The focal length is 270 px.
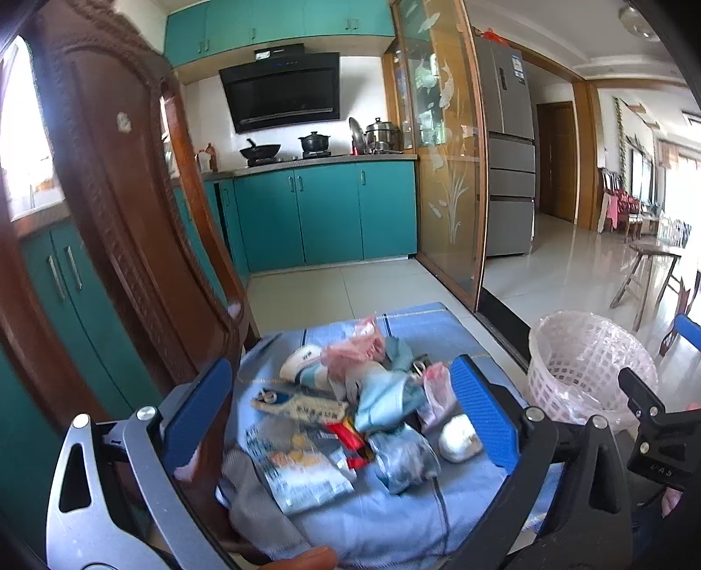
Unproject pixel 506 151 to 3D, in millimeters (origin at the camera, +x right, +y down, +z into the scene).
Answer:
(1255, -985, 1568)

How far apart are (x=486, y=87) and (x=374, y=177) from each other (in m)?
1.15

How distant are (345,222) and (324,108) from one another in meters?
1.01

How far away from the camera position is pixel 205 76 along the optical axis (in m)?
1.65

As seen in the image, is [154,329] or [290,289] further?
[290,289]

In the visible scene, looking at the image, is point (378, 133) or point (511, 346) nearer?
point (511, 346)

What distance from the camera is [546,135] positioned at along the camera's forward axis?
3.11 m

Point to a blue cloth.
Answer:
(416, 518)

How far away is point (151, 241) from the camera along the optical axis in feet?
0.76

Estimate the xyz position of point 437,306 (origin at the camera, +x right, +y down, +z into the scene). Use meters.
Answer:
(0.212, 0.054, 0.557)

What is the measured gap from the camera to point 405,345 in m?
0.41

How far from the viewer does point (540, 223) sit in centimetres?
295.0

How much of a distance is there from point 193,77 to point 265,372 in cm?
251.3

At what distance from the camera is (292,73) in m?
1.55

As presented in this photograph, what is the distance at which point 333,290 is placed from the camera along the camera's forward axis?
1.65 metres

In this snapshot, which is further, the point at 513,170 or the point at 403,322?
the point at 513,170

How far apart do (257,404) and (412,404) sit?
0.21 metres

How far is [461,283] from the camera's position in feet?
4.60
